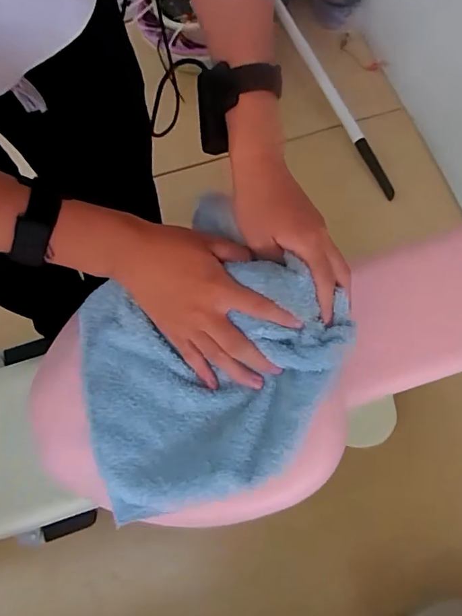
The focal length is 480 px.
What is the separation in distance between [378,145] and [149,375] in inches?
49.13

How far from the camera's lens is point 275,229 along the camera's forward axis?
0.381 metres

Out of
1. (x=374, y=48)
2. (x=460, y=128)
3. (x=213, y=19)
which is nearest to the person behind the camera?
(x=213, y=19)

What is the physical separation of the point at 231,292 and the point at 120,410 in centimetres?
14.1

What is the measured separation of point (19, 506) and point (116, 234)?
2.067 feet

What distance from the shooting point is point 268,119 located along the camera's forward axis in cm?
37.5

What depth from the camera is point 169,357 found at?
412mm

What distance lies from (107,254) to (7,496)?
619 millimetres

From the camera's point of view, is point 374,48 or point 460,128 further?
point 374,48

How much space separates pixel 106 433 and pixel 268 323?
0.546 feet

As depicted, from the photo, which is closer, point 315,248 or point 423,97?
point 315,248

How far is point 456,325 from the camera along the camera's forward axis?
0.567 metres

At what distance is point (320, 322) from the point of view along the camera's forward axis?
1.278 feet

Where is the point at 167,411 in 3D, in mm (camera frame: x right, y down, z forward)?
(-53, 86, 410)

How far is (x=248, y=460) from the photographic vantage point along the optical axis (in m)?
0.393

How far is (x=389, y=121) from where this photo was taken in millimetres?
1385

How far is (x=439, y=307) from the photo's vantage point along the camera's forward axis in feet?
1.915

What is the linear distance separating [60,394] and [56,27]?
35.4cm

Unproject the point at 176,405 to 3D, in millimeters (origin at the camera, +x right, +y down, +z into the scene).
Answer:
(-45, 82, 410)

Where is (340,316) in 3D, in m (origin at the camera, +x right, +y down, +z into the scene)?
(0.091, 0.006, 0.393)

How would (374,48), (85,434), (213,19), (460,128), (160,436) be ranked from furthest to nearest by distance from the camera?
(374,48)
(460,128)
(85,434)
(160,436)
(213,19)

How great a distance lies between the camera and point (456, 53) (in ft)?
3.524
